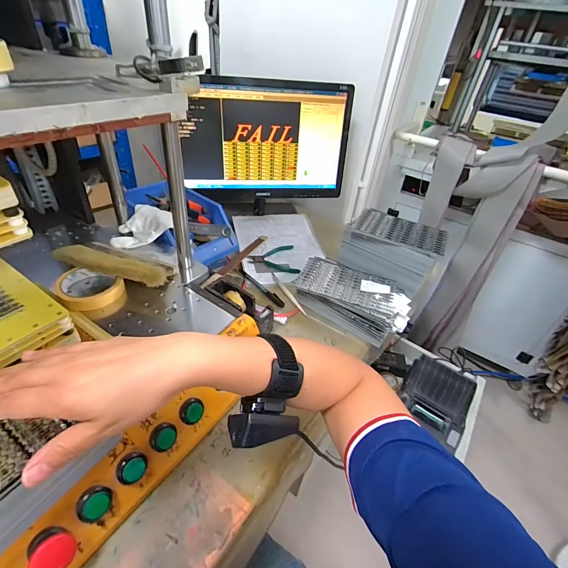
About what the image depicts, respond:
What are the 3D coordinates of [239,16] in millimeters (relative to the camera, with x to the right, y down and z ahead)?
(-124, -746, 899)

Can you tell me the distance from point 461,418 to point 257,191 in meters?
0.705

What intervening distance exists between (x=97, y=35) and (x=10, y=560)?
186.6 centimetres

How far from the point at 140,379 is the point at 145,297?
1.106ft

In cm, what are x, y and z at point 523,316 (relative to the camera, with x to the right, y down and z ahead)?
(97.6, 13.1, 131.3)

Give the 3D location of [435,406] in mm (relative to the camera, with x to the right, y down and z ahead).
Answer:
(305, 247, 650)

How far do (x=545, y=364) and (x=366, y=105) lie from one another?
3.492ft

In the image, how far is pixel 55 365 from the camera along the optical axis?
0.814 ft

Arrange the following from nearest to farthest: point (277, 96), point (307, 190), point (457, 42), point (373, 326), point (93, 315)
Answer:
point (93, 315) → point (373, 326) → point (277, 96) → point (307, 190) → point (457, 42)

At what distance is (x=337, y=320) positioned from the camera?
0.642 meters

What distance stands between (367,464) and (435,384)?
18.54 inches

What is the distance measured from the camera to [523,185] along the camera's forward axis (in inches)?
35.41

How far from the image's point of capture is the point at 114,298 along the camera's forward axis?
50.9 cm

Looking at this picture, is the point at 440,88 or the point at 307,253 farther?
the point at 440,88

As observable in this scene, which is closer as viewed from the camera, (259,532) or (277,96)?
(259,532)

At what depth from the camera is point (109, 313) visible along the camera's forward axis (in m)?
0.504

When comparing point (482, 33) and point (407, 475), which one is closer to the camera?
point (407, 475)

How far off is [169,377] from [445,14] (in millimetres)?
1311

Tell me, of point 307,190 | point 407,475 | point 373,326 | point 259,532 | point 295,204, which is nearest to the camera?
point 407,475

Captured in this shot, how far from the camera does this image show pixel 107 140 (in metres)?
0.560

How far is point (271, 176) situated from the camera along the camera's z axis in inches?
33.77

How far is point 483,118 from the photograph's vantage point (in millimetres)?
1773

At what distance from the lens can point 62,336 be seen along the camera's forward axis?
0.382m
